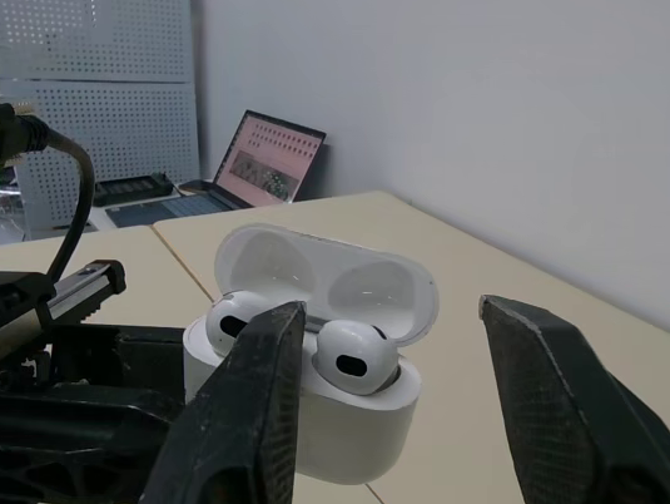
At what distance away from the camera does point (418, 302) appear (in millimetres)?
101

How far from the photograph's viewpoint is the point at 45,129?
16.3cm

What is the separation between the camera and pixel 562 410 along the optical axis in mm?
64

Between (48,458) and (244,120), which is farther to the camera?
(244,120)

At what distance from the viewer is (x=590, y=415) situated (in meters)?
0.060

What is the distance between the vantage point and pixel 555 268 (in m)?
0.635

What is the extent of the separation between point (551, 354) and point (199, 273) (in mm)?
514

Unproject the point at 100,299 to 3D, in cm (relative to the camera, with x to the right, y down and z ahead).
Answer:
(-8.0, 1.6, 16.8)

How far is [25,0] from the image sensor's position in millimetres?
1063

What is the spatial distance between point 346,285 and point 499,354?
0.119 feet

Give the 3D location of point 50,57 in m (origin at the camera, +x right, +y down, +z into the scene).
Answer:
(-0.638, -0.437, 1.117)

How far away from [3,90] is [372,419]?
4.270 feet

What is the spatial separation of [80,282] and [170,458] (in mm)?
116

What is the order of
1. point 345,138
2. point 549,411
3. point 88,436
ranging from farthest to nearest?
1. point 345,138
2. point 88,436
3. point 549,411

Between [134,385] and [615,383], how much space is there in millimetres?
115

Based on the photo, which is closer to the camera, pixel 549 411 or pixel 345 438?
pixel 549 411

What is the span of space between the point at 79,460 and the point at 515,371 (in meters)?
0.085

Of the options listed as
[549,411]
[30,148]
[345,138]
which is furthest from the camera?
[345,138]

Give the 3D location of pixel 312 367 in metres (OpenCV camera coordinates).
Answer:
(-0.005, 0.024, 0.100)

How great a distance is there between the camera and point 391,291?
104 millimetres

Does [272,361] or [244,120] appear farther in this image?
[244,120]

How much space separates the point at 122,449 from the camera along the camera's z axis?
0.301 feet

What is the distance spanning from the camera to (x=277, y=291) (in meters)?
0.107
